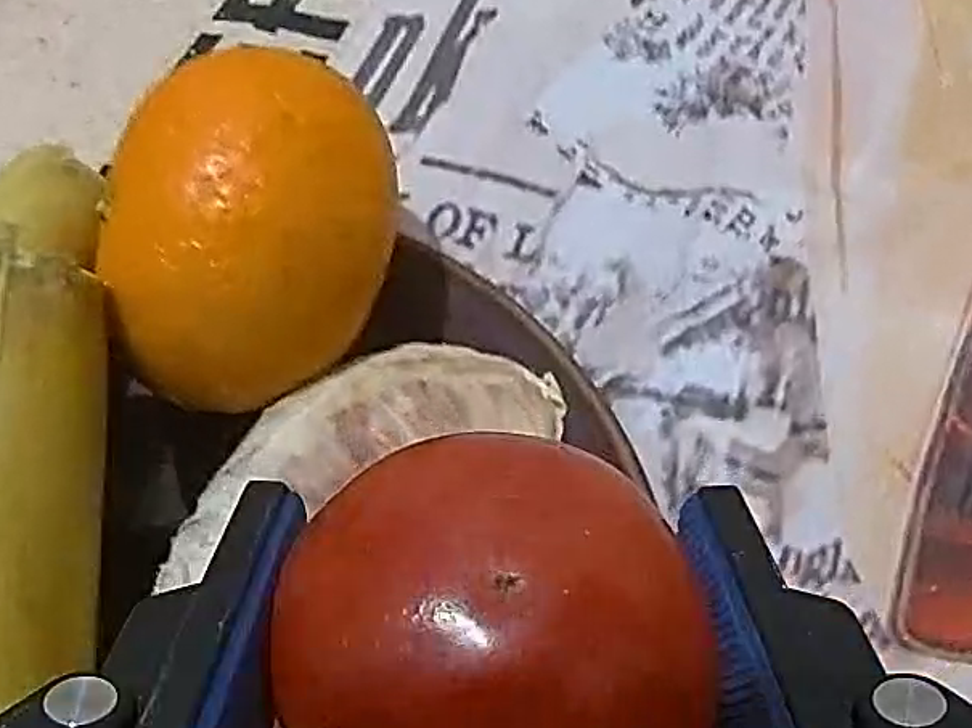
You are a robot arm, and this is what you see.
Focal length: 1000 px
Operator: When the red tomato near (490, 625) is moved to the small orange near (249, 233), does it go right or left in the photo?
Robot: left
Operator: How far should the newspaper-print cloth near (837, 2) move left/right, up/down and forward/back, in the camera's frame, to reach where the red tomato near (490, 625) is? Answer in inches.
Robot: 3.3 to the left, 3.8 down, 5.4 back
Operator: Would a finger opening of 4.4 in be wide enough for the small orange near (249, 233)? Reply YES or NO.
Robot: YES.
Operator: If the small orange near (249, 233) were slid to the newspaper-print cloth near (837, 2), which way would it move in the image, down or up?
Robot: up
